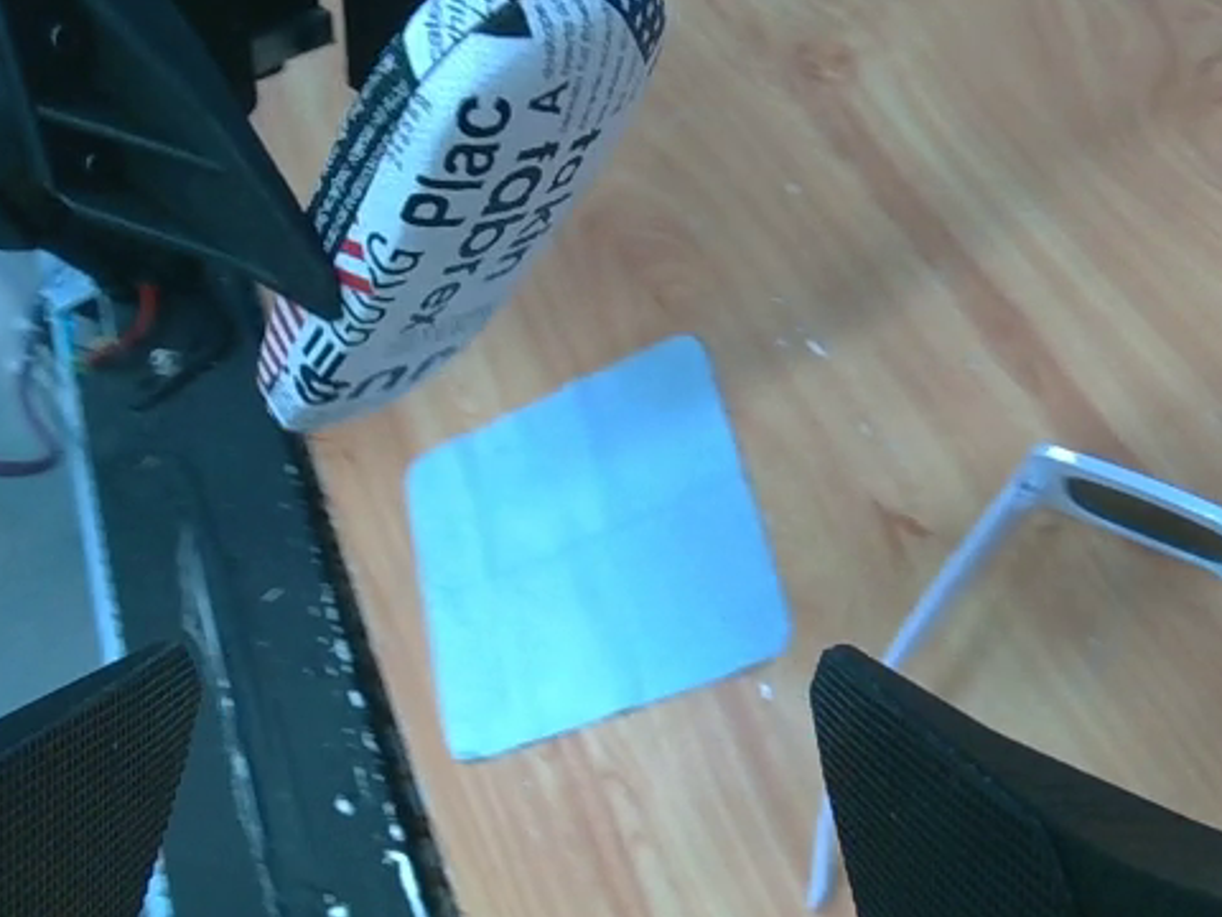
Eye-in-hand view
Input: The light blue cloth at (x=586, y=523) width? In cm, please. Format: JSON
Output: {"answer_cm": 13.8}
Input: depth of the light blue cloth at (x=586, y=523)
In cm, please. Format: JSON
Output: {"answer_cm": 42.1}
